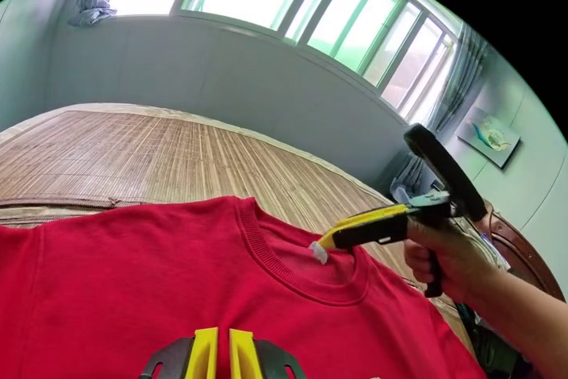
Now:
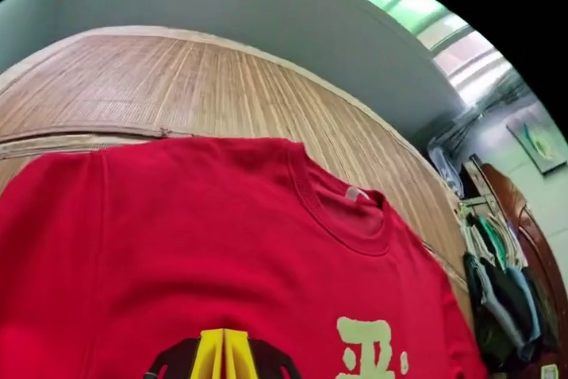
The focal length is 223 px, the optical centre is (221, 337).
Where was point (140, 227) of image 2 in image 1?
[67, 304]
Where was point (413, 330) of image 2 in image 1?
[413, 377]
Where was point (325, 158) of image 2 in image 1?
[285, 212]
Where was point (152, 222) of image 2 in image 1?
[80, 297]
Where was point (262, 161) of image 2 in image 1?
[208, 222]
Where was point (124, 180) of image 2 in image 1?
[58, 254]
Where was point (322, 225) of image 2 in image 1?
[283, 281]
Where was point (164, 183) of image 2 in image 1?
[98, 255]
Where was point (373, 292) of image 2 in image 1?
[357, 346]
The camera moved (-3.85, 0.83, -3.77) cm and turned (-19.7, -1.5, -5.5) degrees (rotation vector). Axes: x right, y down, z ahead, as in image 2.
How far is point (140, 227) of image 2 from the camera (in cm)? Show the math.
Same point in image 1: (67, 304)
Lens distortion: too large to triangulate
Depth by eye ≈ 16.1 cm
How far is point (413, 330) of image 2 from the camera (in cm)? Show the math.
Same point in image 1: (413, 377)
Lens distortion: too large to triangulate
Depth by eye ≈ 26.4 cm
